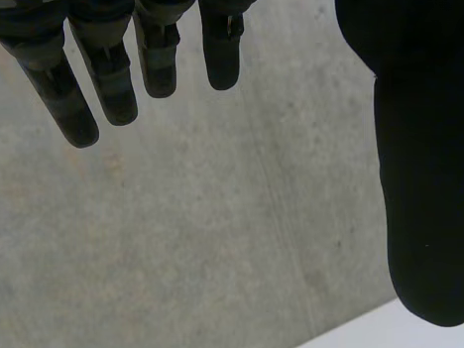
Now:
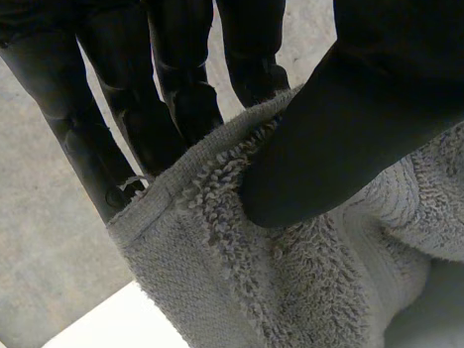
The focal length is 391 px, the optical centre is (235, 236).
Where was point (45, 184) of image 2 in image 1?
[88, 304]
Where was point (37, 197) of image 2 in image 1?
[76, 315]
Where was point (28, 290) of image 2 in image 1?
out of view
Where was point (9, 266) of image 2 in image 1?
out of view
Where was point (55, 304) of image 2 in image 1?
out of view
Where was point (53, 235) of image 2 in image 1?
out of view
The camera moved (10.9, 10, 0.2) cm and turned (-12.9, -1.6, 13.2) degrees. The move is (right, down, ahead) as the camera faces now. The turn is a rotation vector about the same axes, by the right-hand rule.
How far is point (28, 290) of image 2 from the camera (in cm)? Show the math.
Same point in image 1: out of view, so can't triangulate
Depth ≈ 64.7 cm
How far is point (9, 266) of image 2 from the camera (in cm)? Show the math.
Same point in image 1: out of view, so can't triangulate
Depth ≈ 63.0 cm
